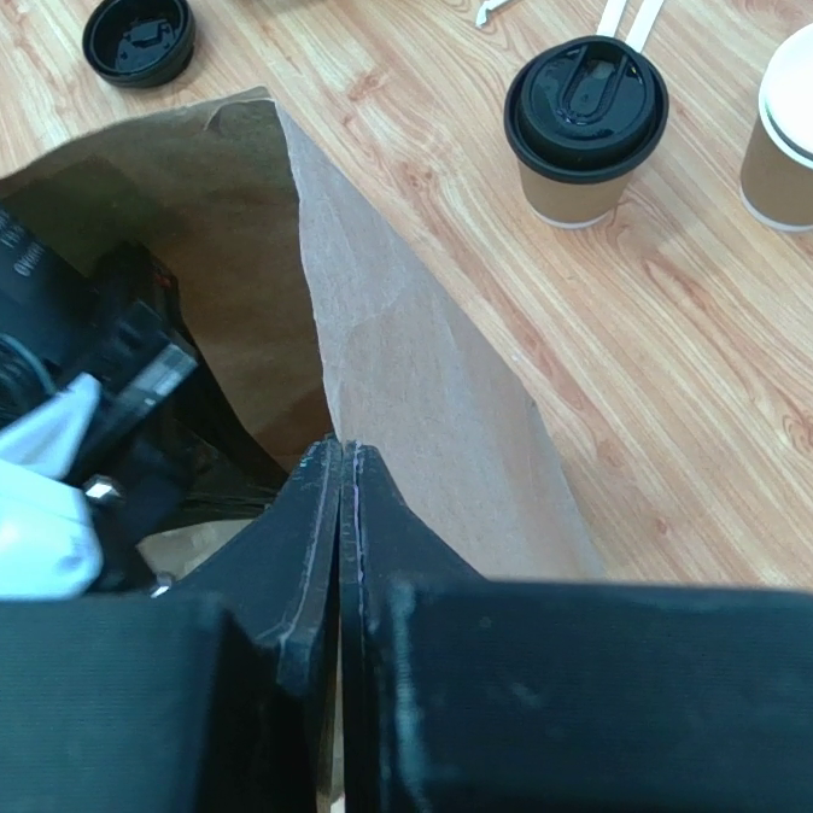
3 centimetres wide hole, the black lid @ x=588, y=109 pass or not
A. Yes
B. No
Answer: B
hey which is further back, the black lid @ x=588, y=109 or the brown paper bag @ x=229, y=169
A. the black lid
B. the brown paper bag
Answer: A
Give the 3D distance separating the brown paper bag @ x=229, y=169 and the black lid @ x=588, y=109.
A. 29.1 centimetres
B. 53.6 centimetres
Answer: A
